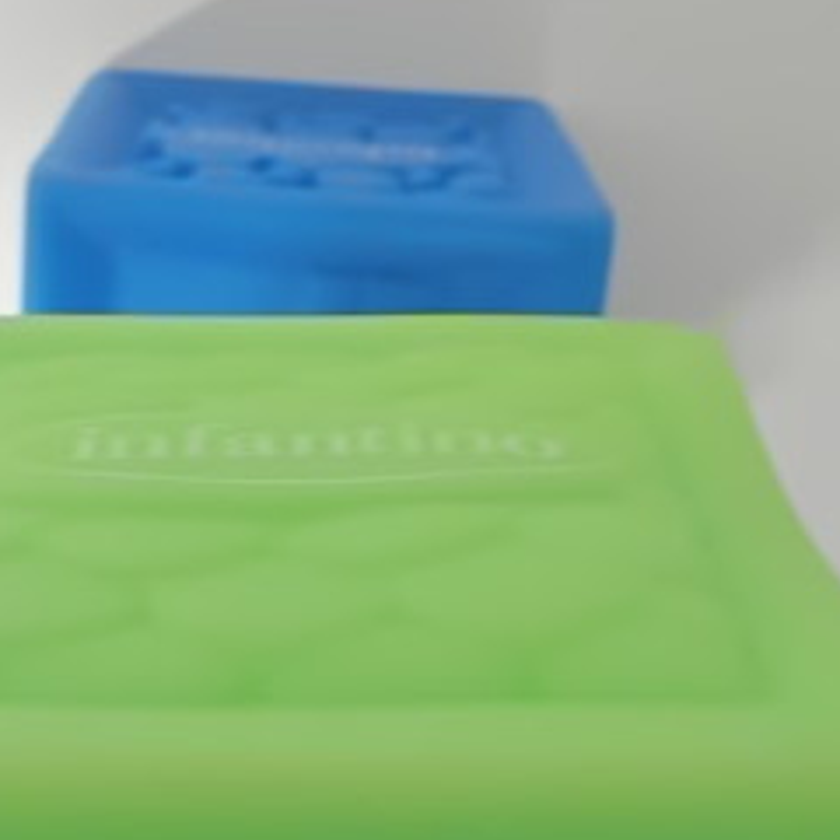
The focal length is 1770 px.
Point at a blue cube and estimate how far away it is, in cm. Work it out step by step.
Location: (187, 194)
Edges: (28, 188), (605, 206)
Size in pixels = √((605 − 28)² + (206 − 188)²) = 577 px
True size ≈ 5.2 cm
Distance from the camera = focal length × true size / size in pixels = 1770 × 5.2 / 577 = 16.0 cm
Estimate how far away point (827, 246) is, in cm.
21.1
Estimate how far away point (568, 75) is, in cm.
20.5
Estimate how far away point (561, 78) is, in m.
0.205
